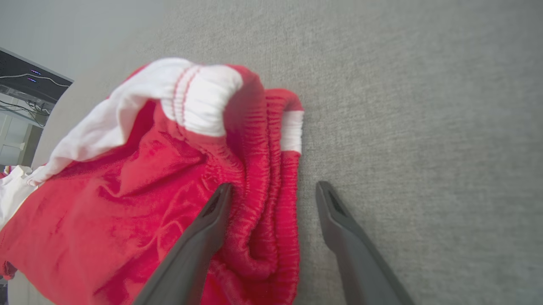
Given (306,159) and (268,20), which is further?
(268,20)

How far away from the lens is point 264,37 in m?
0.135

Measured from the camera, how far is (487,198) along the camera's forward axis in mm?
62

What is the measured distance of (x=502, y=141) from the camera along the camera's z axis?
63 mm

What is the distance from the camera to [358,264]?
62 mm

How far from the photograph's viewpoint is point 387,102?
0.085 metres

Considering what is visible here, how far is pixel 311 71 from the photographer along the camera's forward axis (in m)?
0.109

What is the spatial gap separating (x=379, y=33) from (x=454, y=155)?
63mm

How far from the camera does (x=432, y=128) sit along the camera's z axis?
7.5 centimetres

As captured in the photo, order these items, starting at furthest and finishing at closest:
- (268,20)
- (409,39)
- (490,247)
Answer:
1. (268,20)
2. (409,39)
3. (490,247)

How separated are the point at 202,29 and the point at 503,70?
19.5 centimetres

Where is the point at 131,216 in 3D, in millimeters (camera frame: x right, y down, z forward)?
(-74, 34, 109)

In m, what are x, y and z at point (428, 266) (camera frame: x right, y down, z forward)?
(0.051, 0.037, 0.066)

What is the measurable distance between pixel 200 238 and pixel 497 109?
107 mm

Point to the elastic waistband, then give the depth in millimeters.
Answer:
(262,170), 91 millimeters

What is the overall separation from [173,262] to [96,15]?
2.523 ft

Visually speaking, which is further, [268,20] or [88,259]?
[268,20]

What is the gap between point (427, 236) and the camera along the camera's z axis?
0.069 metres
